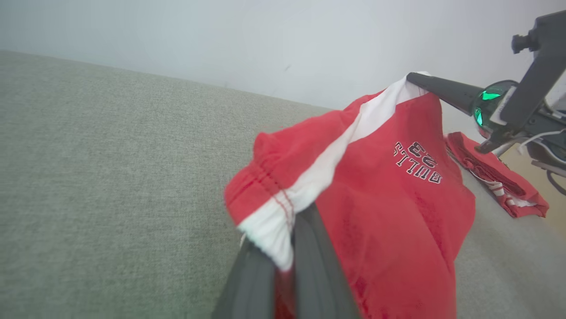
pixel column 274, row 49 rearward offset from pixel column 74, row 235: 0.320 metres
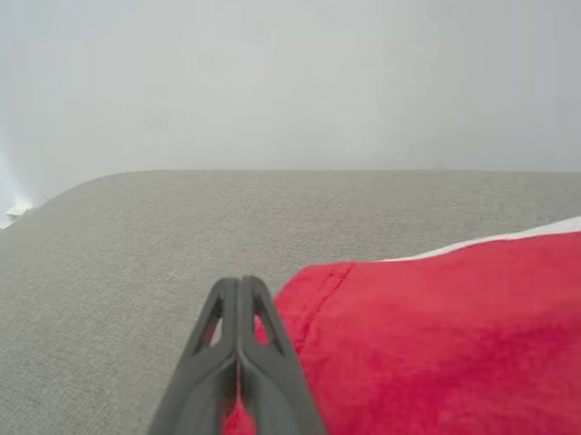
pixel column 60, row 129 rearward offset from pixel column 56, row 239: 0.435 metres
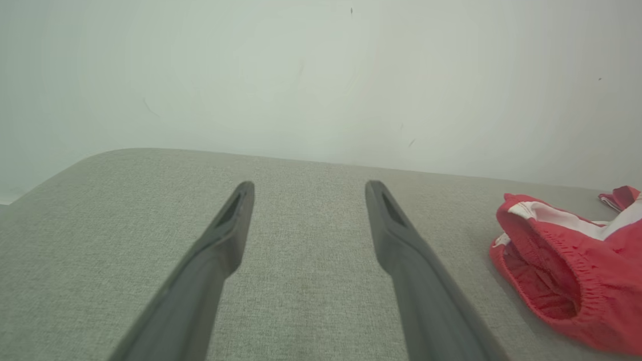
pixel column 149, row 287 rearward offset from pixel column 442, row 333: 0.154 metres
